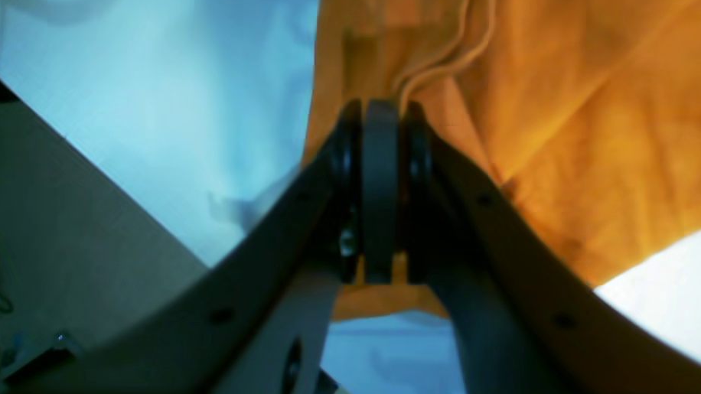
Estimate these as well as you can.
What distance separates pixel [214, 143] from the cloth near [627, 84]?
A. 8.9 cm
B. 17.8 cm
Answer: B
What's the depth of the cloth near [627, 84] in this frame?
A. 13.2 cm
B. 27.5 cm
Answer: A
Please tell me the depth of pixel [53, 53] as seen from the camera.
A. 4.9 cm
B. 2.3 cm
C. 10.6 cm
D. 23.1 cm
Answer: D
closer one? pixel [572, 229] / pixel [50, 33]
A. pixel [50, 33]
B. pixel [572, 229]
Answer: B
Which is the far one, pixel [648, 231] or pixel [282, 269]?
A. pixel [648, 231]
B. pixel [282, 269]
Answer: A
